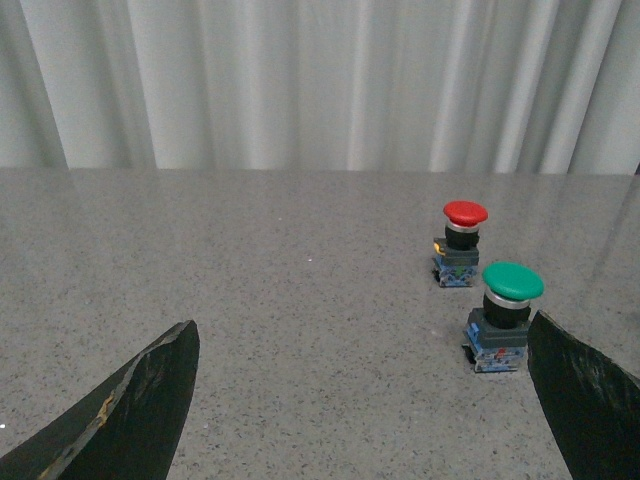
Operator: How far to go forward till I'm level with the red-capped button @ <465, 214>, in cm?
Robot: around 23.9 cm
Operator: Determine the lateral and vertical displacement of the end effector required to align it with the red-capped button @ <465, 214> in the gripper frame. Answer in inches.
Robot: 4.7 in to the right, then 3.3 in down
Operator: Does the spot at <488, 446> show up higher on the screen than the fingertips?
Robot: no
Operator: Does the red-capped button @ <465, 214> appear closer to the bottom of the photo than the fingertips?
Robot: no
